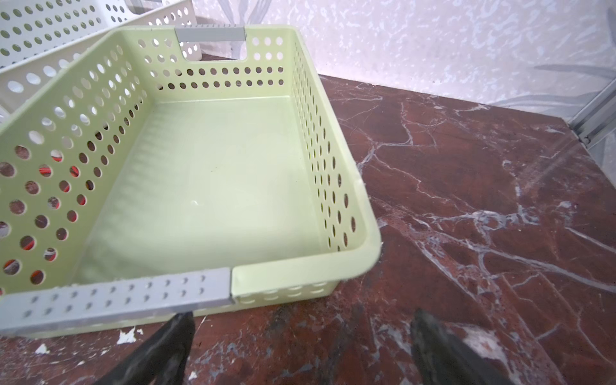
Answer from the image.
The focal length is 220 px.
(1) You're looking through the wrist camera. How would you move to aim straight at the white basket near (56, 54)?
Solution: To line the gripper up with the white basket near (56, 54), it should move 225 mm to the left and 106 mm up.
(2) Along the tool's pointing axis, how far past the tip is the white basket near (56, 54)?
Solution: The approach-axis offset between the TCP and the white basket near (56, 54) is 178 mm.
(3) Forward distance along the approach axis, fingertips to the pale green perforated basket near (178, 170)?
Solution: The axial distance from the jaws to the pale green perforated basket near (178, 170) is 152 mm.
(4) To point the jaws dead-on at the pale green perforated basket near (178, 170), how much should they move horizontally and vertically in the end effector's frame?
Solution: The in-plane displacement between the gripper axis and the pale green perforated basket near (178, 170) amounts to 124 mm to the left and 6 mm up.
